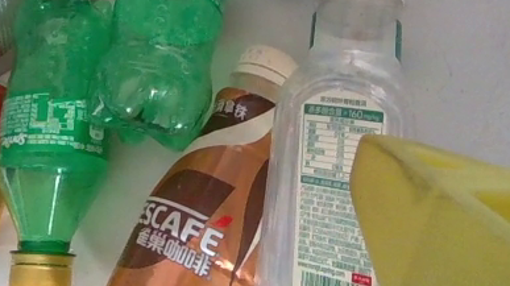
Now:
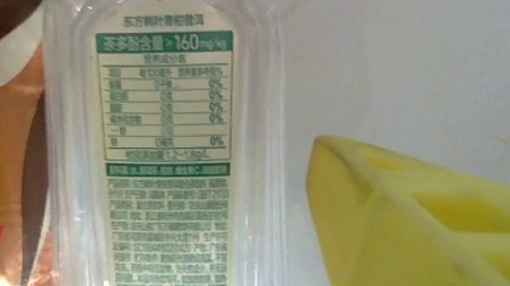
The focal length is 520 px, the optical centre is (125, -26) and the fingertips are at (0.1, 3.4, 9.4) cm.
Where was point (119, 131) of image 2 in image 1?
[311, 157]
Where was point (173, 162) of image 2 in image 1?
[341, 180]
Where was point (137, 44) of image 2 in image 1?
[327, 111]
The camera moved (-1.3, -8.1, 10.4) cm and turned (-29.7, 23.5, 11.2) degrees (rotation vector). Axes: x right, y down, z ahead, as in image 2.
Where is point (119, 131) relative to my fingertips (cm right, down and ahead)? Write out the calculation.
In image 1: (311, 157)
Lens distortion: small
Without the rotation = (311, 157) rotated by (29.7, -23.5, -11.2) degrees = (88, -141)
Shift in y = -141 - 131 = -272 px
Pixels from centre = -141 - (-26) = -115 px
Depth = (focal length × move down - pixels from centre × move ahead) / shift = (520 × (-8.1) - (-115) × 10.4) / (-272) = (-4212 - (-1196)) / (-272) = -3016 / (-272) = 11.1 cm
Right of the camera = (x - centre x) × depth / focal length = (119 - 125) × 11.1 / 520 = -0.1 cm
Down from the camera = (y - centre y) × depth / focal length = (131 - (-26)) × 11.1 / 520 = 3.4 cm
Offset = (right, down, depth) - fingertips = (-0.1, 3.4, 11.1) - (0.1, 3.4, 9.4) = (-0.2, 0.0, 1.7) cm
Between the fingers? no
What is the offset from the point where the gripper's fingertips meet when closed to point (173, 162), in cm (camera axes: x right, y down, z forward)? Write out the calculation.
In image 1: (341, 180)
Lens distortion: small
Without the rotation = (341, 180) rotated by (29.7, -23.5, -11.2) degrees = (115, -127)
Shift in y = -127 - 162 = -289 px
Pixels from centre = -127 - (-26) = -101 px
Depth = (focal length × move down - pixels from centre × move ahead) / shift = (520 × (-8.1) - (-101) × 10.4) / (-289) = (-4212 - (-1050.4)) / (-289) = -3161.6 / (-289) = 10.9 cm
Right of the camera = (x - centre x) × depth / focal length = (173 - 125) × 10.9 / 520 = 1.0 cm
Down from the camera = (y - centre y) × depth / focal length = (162 - (-26)) × 10.9 / 520 = 3.9 cm
Offset = (right, down, depth) - fingertips = (1.0, 3.9, 10.9) - (0.1, 3.4, 9.4) = (0.9, 0.5, 1.5) cm
Between the fingers? maybe
